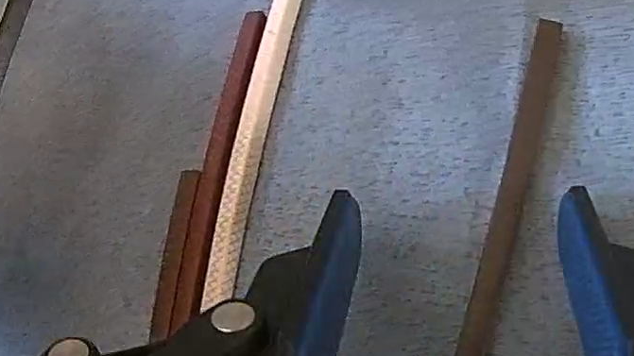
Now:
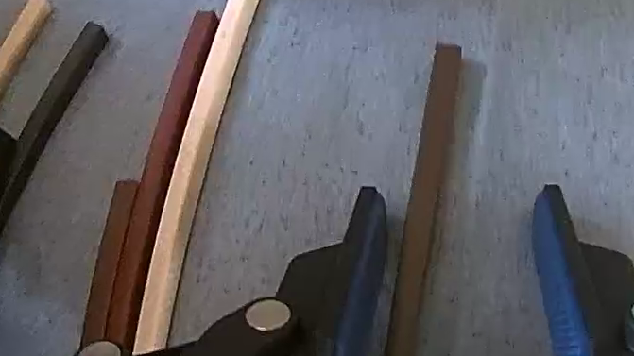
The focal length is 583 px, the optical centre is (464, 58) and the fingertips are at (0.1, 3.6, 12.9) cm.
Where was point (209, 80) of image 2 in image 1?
[259, 75]
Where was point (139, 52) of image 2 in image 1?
[197, 56]
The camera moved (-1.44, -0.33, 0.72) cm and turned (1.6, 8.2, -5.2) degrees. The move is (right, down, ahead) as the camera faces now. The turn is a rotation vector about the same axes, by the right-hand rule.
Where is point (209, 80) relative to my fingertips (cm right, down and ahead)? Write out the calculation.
Match in image 1: (259, 75)
Lens distortion: too large to triangulate
Estimated depth: about 14.5 cm
Right of the camera: about -6.8 cm
Down from the camera: about 0.6 cm
Offset = (right, down, depth) - fingertips = (-6.8, 0.6, 14.5) - (0.1, 3.6, 12.9) = (-6.9, -3.0, 1.6) cm
Would closing now pinch that exact spot? no
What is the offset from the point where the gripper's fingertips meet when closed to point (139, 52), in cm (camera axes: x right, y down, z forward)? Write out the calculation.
Match in image 1: (197, 56)
Lens distortion: too large to triangulate
Estimated depth: about 15.4 cm
Right of the camera: about -9.7 cm
Down from the camera: about -0.2 cm
Offset = (right, down, depth) - fingertips = (-9.7, -0.2, 15.4) - (0.1, 3.6, 12.9) = (-9.8, -3.8, 2.5) cm
Would closing now pinch that exact spot? no
